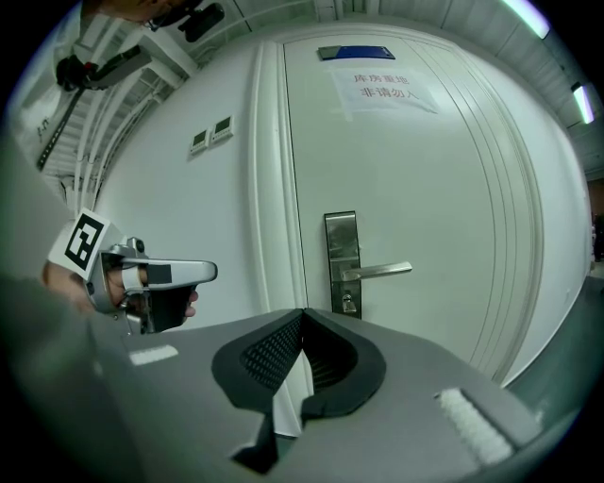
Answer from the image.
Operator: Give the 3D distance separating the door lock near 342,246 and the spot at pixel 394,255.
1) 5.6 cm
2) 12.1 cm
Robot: 2)
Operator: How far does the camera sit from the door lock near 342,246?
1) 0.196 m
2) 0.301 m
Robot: 2)
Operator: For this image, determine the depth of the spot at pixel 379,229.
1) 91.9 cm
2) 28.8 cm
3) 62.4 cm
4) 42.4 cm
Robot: 2)
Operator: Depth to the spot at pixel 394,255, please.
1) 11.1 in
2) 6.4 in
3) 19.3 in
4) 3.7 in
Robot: 1)
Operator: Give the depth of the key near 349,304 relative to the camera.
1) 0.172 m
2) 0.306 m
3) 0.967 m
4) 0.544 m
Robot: 2)
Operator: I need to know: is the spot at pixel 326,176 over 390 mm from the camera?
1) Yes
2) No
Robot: 2)
